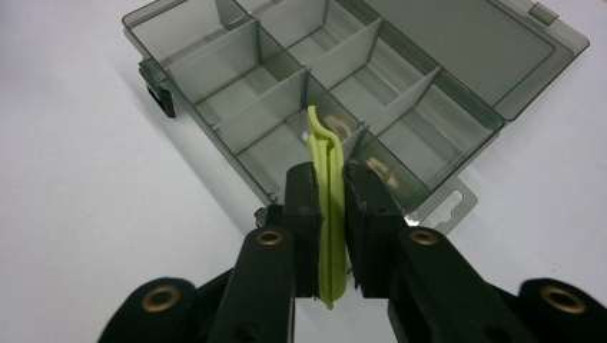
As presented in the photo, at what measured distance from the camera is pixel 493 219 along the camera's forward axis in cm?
19.3

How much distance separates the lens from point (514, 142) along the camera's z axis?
0.21m

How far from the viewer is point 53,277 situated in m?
0.17

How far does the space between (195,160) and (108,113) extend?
0.233 ft

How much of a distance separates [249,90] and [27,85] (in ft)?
0.50

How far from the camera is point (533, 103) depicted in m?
0.23

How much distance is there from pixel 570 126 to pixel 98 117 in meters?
0.33

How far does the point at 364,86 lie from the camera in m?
0.22

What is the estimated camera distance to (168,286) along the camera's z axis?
2.35 inches

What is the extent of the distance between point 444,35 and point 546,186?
0.13 m

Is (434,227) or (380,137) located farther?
(380,137)

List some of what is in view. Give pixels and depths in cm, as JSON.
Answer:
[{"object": "green clip", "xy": [327, 177], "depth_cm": 8.8}]

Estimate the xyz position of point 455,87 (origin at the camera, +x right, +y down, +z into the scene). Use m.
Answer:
(0.090, -0.049, 0.182)

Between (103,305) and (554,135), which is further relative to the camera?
(554,135)

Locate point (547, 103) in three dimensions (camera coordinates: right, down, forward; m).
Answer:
(0.180, -0.050, 0.228)

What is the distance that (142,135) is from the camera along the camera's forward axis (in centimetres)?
20.3

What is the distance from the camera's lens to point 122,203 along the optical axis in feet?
0.61

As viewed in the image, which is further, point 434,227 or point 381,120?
point 381,120
